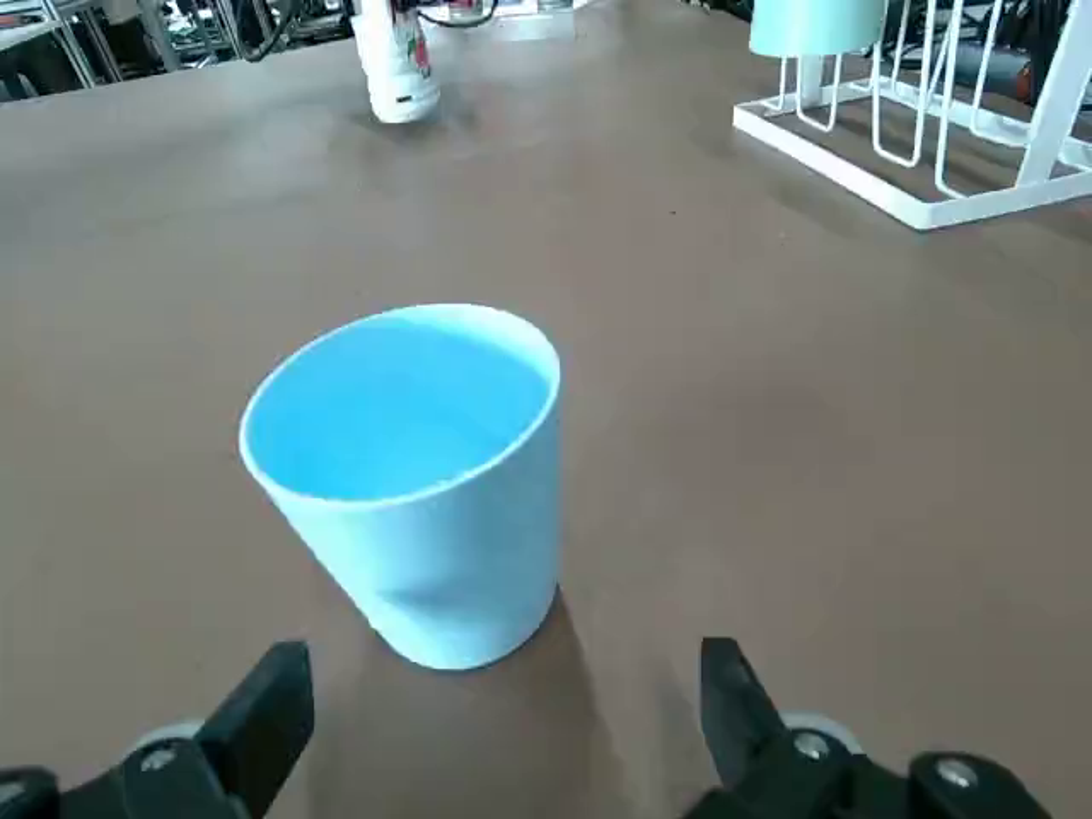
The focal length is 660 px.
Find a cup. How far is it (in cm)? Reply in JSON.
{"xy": [400, 439], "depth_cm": 19.7}
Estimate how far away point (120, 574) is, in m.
0.236
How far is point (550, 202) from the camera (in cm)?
44.7
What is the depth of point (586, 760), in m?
0.169
